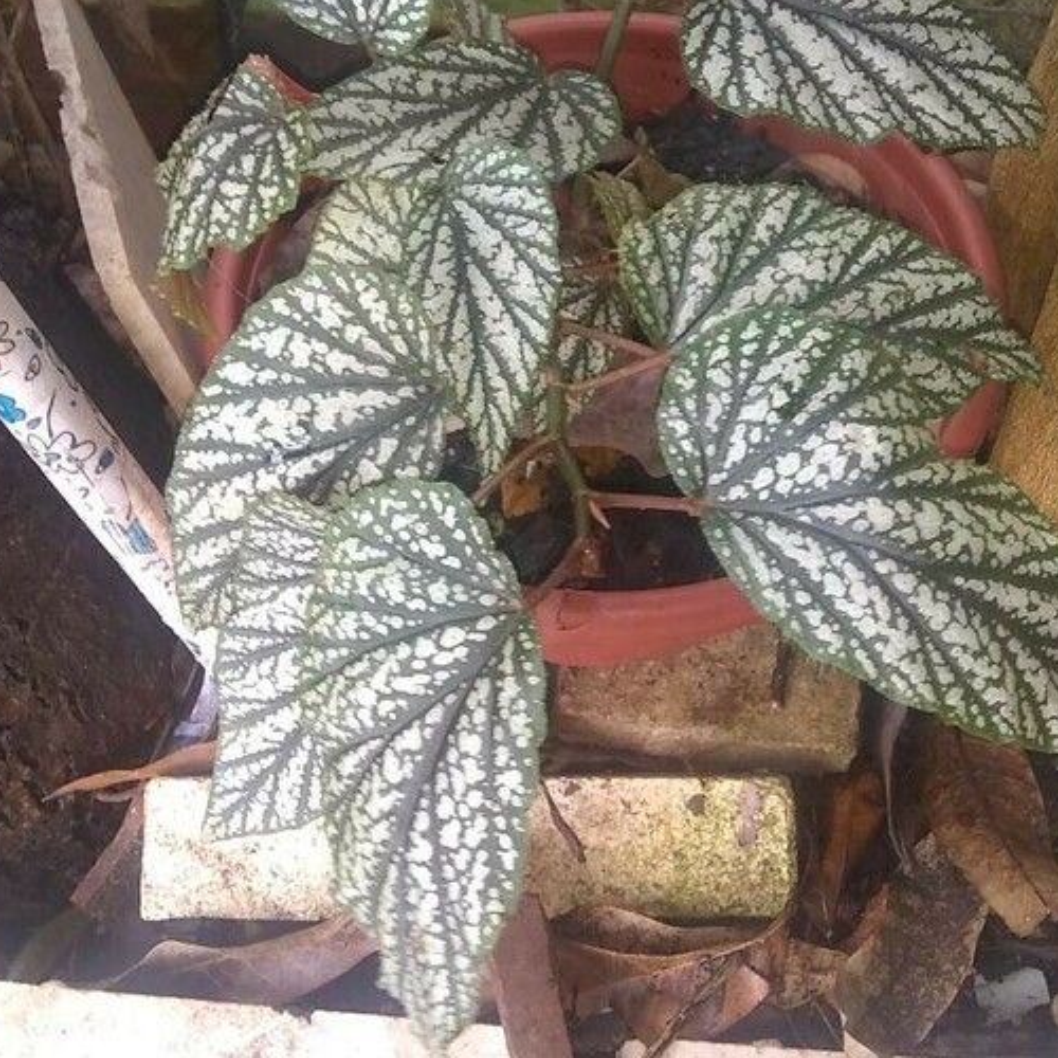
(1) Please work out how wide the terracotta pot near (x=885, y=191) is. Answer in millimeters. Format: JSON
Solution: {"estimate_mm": 258}
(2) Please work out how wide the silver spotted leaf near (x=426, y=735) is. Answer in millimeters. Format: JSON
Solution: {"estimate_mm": 60}
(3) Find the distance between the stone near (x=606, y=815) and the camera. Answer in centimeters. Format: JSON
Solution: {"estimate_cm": 78.6}
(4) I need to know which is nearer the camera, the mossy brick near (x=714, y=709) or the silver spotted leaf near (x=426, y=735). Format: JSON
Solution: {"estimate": "silver spotted leaf"}
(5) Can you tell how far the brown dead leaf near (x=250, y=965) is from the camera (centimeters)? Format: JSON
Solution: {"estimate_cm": 79.4}
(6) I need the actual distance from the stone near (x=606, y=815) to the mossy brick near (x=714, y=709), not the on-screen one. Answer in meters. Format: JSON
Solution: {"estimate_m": 0.053}
